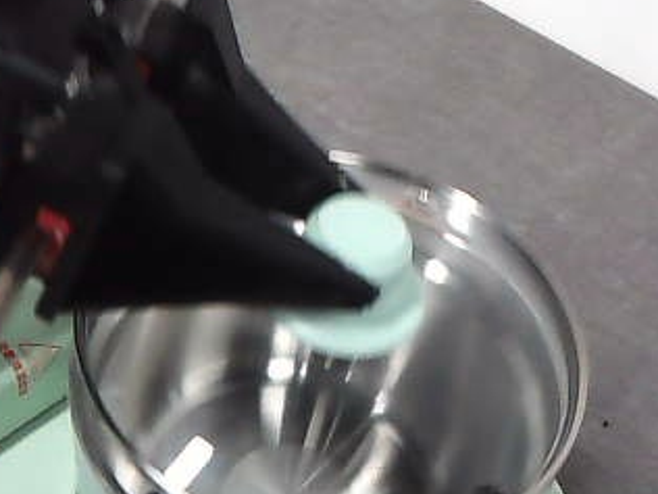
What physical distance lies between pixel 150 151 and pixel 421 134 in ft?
1.412

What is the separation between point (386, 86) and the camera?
2.171 feet

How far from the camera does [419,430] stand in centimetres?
33.8

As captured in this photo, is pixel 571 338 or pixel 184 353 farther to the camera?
pixel 184 353

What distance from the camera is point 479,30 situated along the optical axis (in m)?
0.735

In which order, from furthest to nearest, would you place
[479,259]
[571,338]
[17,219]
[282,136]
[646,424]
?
[646,424] > [479,259] > [571,338] > [282,136] > [17,219]

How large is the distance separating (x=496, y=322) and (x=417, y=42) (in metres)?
0.426

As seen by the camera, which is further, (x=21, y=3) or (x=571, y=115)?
(x=571, y=115)

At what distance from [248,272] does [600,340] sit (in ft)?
1.100

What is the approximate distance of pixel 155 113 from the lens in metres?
0.219

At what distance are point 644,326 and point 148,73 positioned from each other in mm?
376

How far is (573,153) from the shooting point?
642 mm

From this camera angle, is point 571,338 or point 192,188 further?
point 571,338

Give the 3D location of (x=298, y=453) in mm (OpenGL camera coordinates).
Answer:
(-11, -78, -352)

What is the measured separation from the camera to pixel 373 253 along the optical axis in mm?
267

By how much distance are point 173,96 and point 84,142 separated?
0.187 feet

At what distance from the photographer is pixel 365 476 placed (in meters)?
0.346

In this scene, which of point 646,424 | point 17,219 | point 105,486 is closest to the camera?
point 17,219

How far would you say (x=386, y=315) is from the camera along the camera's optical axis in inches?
10.80

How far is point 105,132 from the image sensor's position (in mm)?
210

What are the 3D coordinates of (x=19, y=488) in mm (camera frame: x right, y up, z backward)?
(-113, -89, -339)

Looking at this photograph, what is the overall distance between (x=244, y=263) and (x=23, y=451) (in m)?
0.165

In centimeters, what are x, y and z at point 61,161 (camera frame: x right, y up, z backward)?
(-5.9, 1.9, -20.7)
